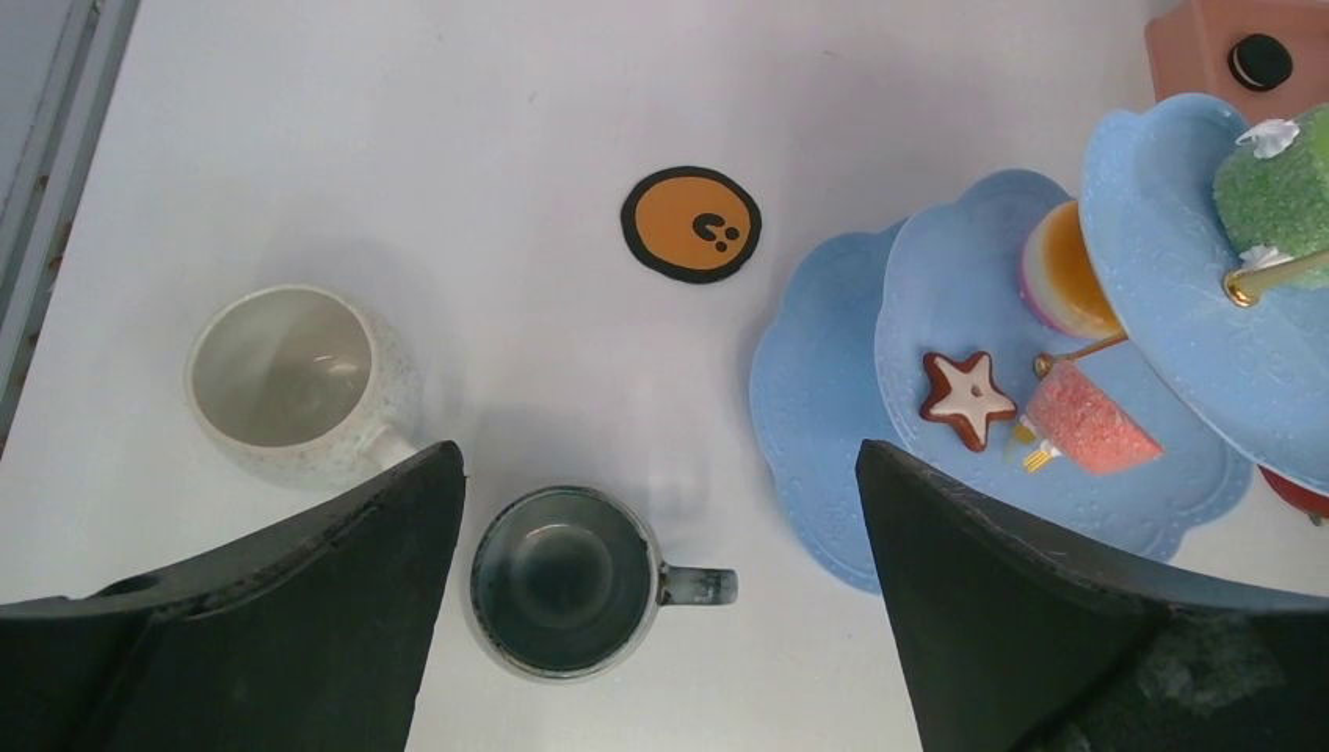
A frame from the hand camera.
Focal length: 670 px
Operator: To make the grey-green mug near (574, 580) bump the white mug near (301, 379) by a sideways shove, should the shove go leftward or rightward, as the camera sees it?
Robot: leftward
Operator: If the white mug near (301, 379) is to end up where the grey-green mug near (574, 580) is now, must it go right or left in the camera view?
Robot: right
Operator: Which of the white mug near (301, 379) or the grey-green mug near (574, 580) sits with a smaller gap to the image's lower border?
Robot: the grey-green mug
